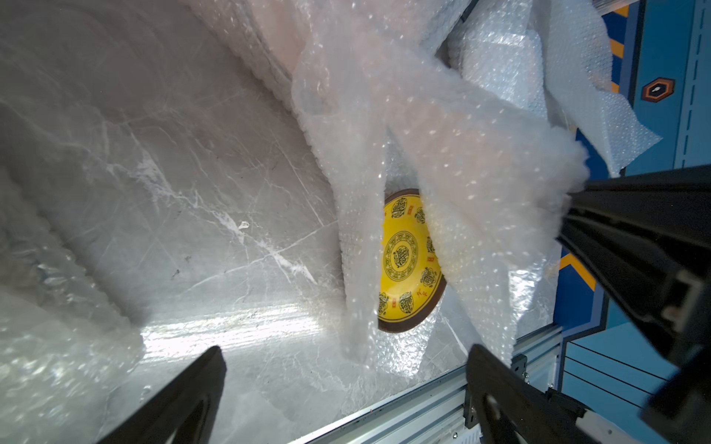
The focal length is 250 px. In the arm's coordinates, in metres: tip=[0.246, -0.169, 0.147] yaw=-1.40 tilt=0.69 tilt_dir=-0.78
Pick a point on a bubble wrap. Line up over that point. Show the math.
Bubble wrap: at (70, 346)
Where the gripper would land: (257, 269)
Offset right in the image ≈ -0.097 m
Offset up in the image ≈ -0.008 m
Image right, in the arm's axes = (cos(yaw), sin(yaw)) = (cos(-1.40), sin(-1.40)) = (0.170, -0.985)
Image up, in the arm's axes = (-sin(yaw), cos(yaw)) = (0.985, 0.170)
Move = offset right × image right + offset up × image up = -0.097 × (0.170, -0.985) + (-0.008) × (0.985, 0.170) = (-0.024, 0.094) m
New position = tip + move = (0.246, -0.169) + (-0.024, 0.094) = (0.222, -0.075) m
Distance to move = √((-0.024)² + 0.094²) = 0.097 m
Lined up already (within 0.02 m)? 0.097 ≥ 0.02, so no
